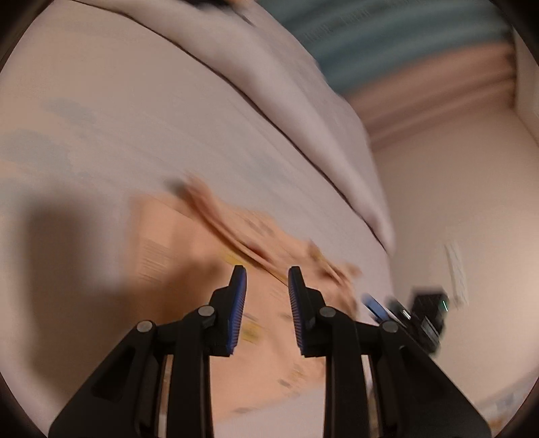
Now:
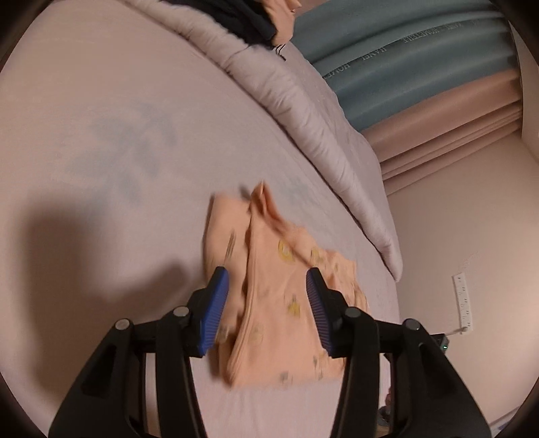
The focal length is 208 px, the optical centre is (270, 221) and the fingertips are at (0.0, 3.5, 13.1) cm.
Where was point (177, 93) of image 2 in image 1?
[105, 79]
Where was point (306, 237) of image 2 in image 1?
[273, 229]
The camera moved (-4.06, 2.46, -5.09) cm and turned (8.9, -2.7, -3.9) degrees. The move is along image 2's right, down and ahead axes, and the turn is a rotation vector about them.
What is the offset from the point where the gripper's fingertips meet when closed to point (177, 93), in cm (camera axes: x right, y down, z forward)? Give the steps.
Match in image 1: (105, 79)
Lens distortion: too large to triangulate
Estimated depth ~ 20.9 cm
Right of the camera ~ -11.9 cm
Down from the camera ~ -16.3 cm
From the fingertips = (right, down, depth) - fingertips = (-11.9, -16.3, 20.9) - (0.0, 3.5, 13.1) = (-11.9, -19.8, 7.8) cm
Would the fingertips close on that exact spot? no
